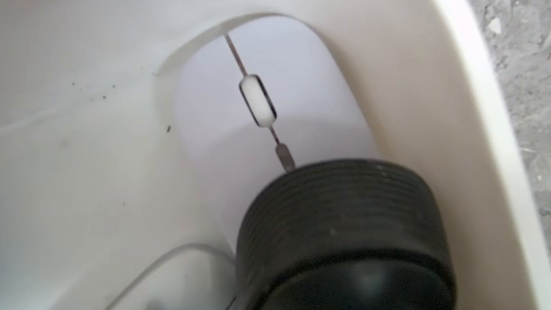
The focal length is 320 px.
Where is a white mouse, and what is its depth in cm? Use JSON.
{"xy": [269, 114], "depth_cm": 10.6}
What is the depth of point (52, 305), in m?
0.12
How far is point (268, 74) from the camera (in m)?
0.10
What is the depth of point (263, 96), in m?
0.11
